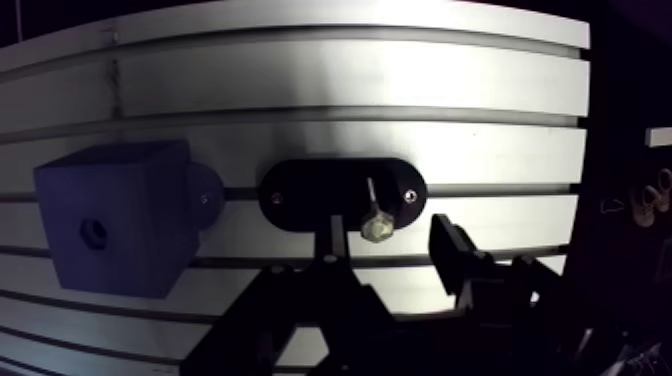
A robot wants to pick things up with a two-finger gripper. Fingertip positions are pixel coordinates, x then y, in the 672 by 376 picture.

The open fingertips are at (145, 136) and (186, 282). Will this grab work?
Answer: Yes

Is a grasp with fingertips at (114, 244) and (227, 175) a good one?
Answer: No

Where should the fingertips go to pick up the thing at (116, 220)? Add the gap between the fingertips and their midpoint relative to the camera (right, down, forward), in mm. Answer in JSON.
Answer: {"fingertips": [[124, 139], [185, 279]], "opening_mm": 90, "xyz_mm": [-96, 12, 204]}

